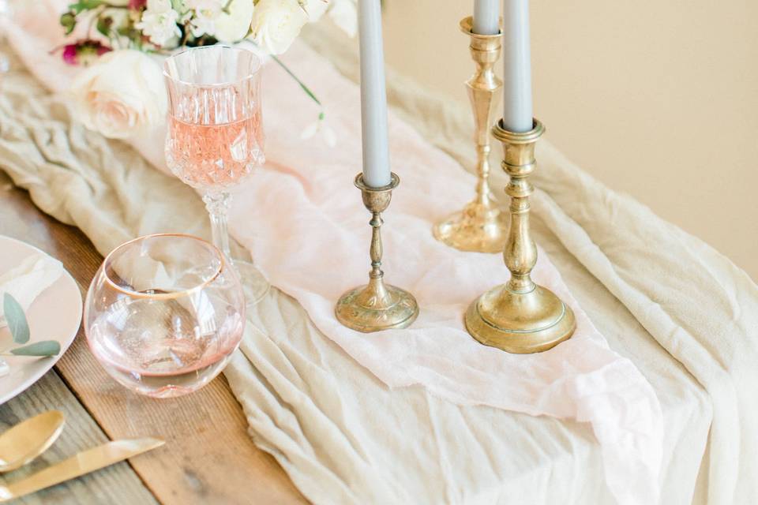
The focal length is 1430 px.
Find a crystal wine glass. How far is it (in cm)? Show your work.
Pixel: (215, 132)
Opposite edges: (204, 47), (249, 303)
Span in the image = sqrt((249 - 204)**2 + (303 - 47)**2) = 260 px
True span ~ 18.2 cm
Depth = focal length * true span / span in the image = 1430 * 18.2 / 260 = 100.1 cm
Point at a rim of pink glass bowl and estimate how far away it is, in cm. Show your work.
Pixel: (173, 293)
Opposite edges: (103, 273), (225, 263)
Span in the image = sqrt((225 - 103)**2 + (273 - 263)**2) = 122 px
True span ~ 7.5 cm
Depth = focal length * true span / span in the image = 1430 * 7.5 / 122 = 87.9 cm
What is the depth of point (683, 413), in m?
0.92
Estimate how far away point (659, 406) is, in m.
0.91
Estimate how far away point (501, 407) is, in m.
0.92
